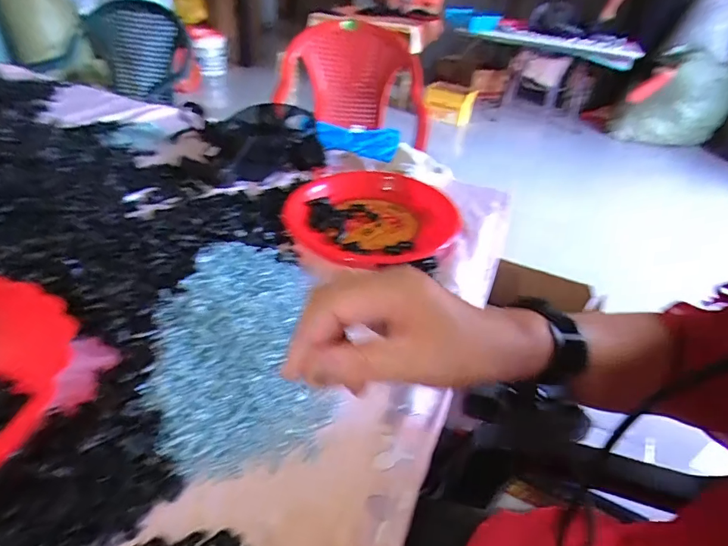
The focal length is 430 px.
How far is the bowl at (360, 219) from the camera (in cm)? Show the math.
Edge pixels: (281, 219), (462, 219)
True size ≈ 28.4 cm
Size in pixels = 462 - 281 = 181 px
Depth = focal length × true size / size in pixels = 430 × 28.4 / 181 = 67.5 cm
